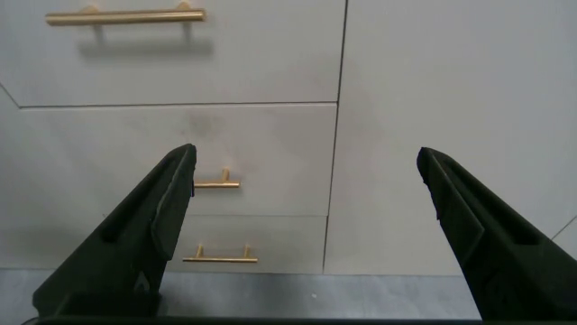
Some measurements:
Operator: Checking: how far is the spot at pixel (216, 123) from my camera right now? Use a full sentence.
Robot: The distance from the camera to the spot at pixel (216, 123) comes out to 39.0 cm.
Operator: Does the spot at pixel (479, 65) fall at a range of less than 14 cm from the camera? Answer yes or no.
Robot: No.
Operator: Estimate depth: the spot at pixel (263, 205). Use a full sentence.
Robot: Seen from the camera, the spot at pixel (263, 205) lies at a depth of 51.8 cm.
